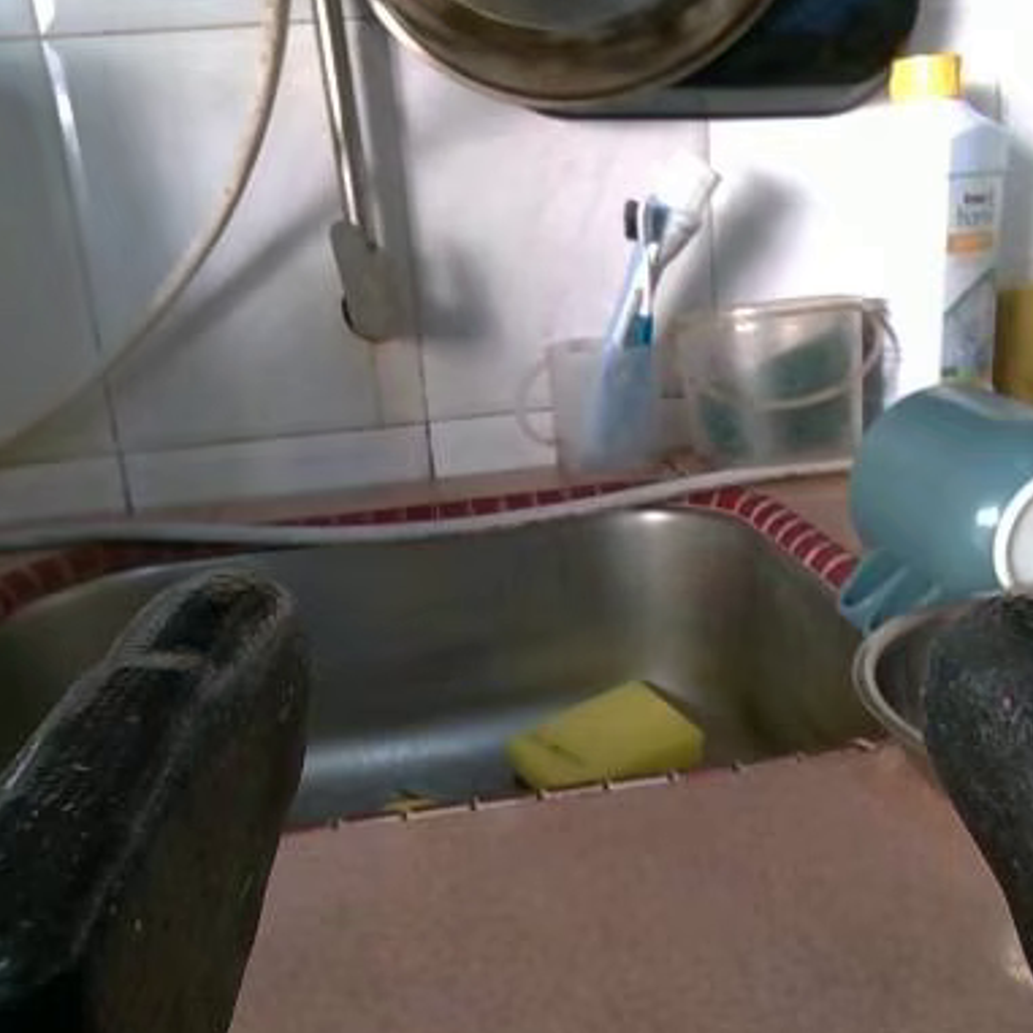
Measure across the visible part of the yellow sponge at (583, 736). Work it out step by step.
Real span: about 10.4 cm
Edges: (508, 747), (690, 722)
Span in the image = sqrt((690 - 508)^2 + (747 - 722)^2) = 184 px
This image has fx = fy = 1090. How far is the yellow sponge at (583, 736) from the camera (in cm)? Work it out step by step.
Depth = focal length * real span / span in the image = 1090 * 10.4 / 184 = 61.6 cm
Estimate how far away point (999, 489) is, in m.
0.376
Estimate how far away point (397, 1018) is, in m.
0.231
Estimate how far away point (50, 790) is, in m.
0.065
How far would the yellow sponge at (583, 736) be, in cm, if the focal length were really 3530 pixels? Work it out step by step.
Depth = focal length * real span / span in the image = 3530 * 10.4 / 184 = 199.5 cm
